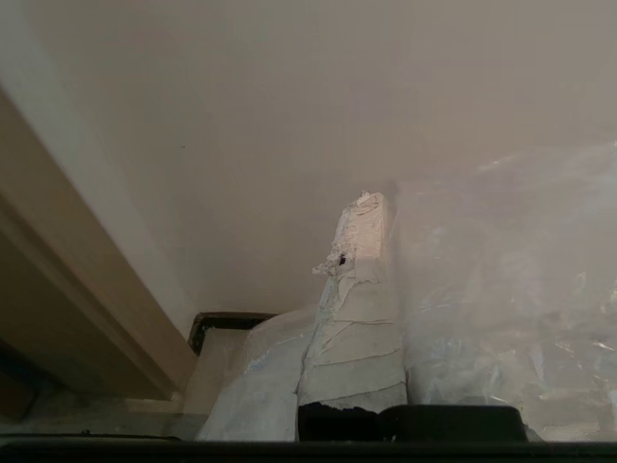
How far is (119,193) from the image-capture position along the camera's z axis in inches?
23.33

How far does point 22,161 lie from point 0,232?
0.073 metres

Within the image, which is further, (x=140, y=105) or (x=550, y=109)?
(x=140, y=105)

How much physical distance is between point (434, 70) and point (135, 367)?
1.957ft

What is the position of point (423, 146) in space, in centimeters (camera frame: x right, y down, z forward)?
(13.7, -10.1, 48.5)

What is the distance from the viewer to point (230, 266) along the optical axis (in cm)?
72.3

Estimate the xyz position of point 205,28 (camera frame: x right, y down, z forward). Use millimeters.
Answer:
(-101, -202, 425)

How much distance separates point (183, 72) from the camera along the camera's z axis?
1.525 ft

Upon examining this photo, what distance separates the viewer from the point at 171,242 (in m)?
0.685

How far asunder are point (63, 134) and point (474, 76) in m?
0.450

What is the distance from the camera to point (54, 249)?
47.8 centimetres

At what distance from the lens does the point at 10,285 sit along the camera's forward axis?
51.4cm

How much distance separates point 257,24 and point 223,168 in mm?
198

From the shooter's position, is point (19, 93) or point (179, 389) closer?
point (19, 93)

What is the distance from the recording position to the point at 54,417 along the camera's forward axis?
0.778m

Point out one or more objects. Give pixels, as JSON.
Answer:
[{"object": "trash bag", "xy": [549, 290]}]

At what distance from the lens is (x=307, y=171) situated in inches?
21.32

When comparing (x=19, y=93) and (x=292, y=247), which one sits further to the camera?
(x=292, y=247)
